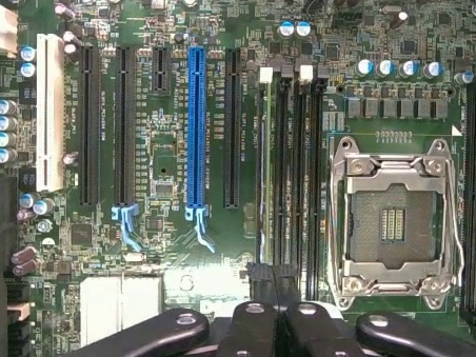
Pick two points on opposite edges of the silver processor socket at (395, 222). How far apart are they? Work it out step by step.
Actual size ~ 8.3 cm
Edge pixels: (395, 154), (395, 295)
Apparent size = 295 - 154 = 141 px
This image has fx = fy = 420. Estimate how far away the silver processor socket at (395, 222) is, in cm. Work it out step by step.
Depth = focal length * actual size / apparent size = 420 * 8.3 / 141 = 24.7 cm
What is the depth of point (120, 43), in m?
0.238
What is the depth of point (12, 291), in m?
0.233
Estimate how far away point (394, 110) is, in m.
0.239
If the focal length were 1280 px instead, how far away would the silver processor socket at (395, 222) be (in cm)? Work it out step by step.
Depth = focal length * actual size / apparent size = 1280 * 8.3 / 141 = 75.3 cm
